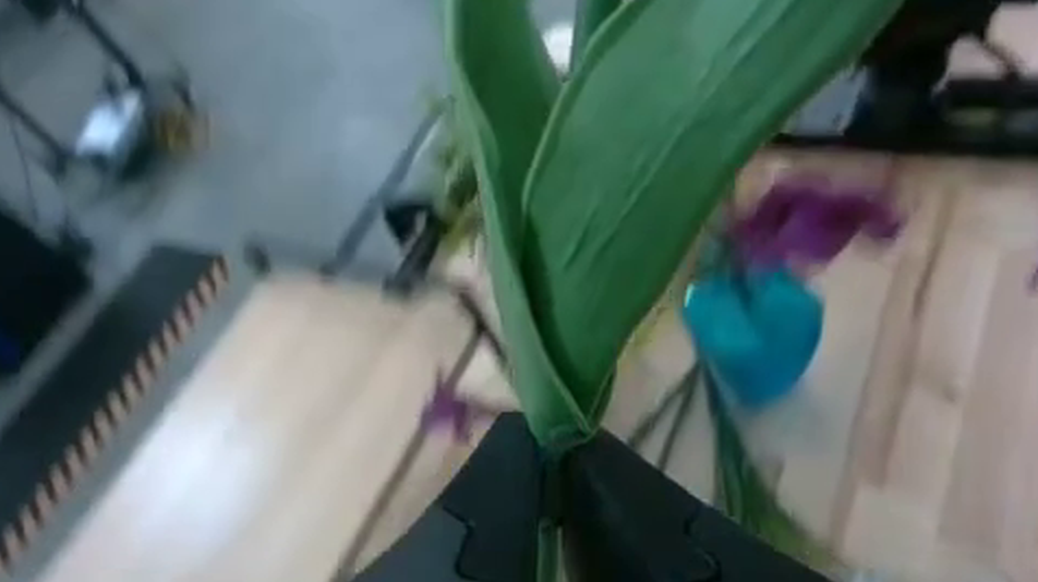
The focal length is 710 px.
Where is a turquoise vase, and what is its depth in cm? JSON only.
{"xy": [751, 317], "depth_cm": 42.2}
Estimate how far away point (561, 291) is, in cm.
9.4
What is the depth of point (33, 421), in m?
2.21
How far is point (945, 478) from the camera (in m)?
0.41
